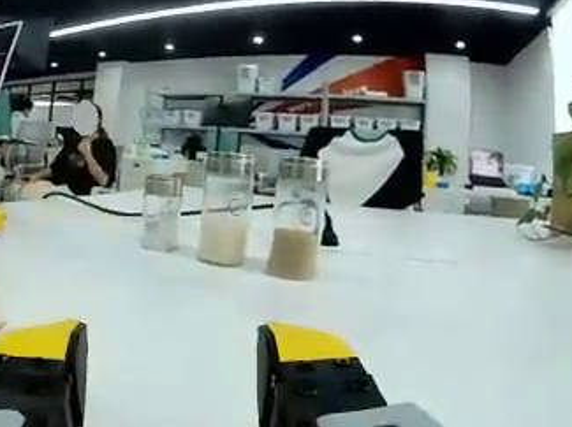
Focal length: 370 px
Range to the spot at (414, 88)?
Roughly 4745mm from the viewpoint.
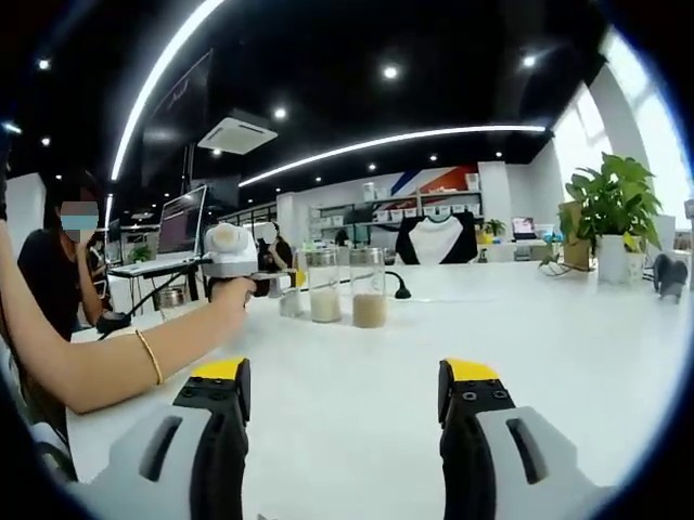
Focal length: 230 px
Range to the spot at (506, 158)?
Roughly 3748mm from the viewpoint.
